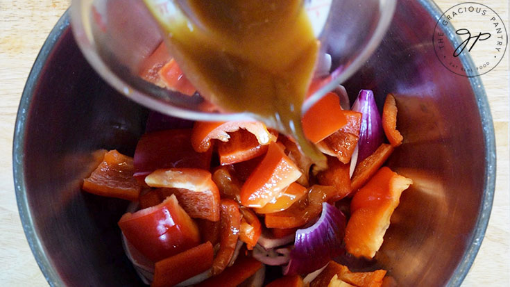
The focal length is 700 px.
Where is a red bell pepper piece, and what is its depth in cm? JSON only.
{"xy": [373, 212], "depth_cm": 36.0}
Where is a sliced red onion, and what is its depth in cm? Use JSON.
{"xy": [368, 124], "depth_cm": 37.6}
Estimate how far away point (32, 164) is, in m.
0.321
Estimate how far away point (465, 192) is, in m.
0.337
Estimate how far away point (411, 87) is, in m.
0.364
